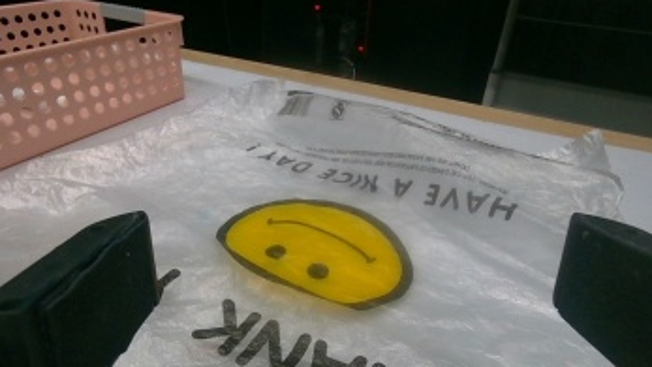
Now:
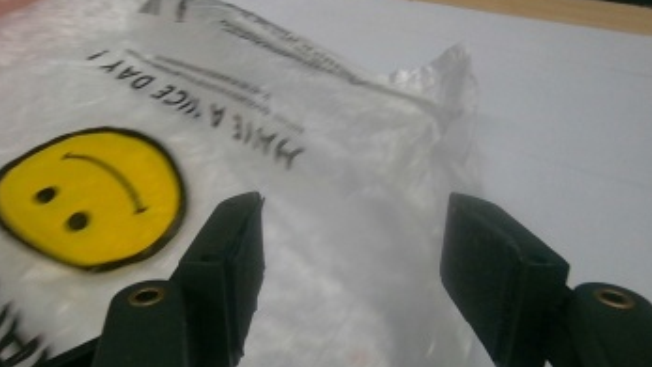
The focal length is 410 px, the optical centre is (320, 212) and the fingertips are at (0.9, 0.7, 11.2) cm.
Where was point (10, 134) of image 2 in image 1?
[201, 208]
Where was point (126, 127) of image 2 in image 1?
[311, 198]
